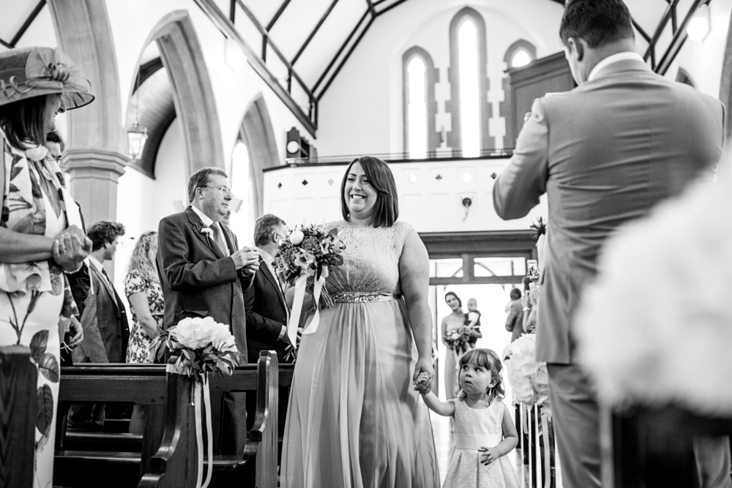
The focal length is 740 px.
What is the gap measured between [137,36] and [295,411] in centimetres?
820

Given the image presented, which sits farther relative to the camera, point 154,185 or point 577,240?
point 154,185

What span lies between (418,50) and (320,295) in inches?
650

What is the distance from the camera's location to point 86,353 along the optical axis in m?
4.46

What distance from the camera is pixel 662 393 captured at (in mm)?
747

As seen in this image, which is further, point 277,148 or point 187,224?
point 277,148

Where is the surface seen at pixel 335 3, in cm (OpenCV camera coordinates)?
(-65, -518, 1599)

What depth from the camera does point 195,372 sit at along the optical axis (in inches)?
112

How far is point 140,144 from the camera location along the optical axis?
973 cm

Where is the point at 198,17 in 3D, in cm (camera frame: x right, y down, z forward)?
(-262, -355, 1165)

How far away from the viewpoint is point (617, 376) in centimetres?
75

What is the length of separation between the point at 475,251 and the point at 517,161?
508 inches

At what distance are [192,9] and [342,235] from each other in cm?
921

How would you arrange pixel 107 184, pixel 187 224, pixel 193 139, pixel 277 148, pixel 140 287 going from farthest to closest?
pixel 277 148, pixel 193 139, pixel 107 184, pixel 140 287, pixel 187 224

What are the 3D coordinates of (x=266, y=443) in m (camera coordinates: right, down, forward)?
(-0.46, 0.92, 3.42)

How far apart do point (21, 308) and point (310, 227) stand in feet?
3.84

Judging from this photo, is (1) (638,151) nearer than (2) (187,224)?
Yes

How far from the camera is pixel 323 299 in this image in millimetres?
3252

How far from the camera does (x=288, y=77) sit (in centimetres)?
1636

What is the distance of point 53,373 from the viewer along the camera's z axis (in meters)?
2.40

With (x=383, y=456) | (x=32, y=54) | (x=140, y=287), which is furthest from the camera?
(x=140, y=287)

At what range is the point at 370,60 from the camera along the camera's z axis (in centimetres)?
1881

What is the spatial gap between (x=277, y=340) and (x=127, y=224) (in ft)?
40.5
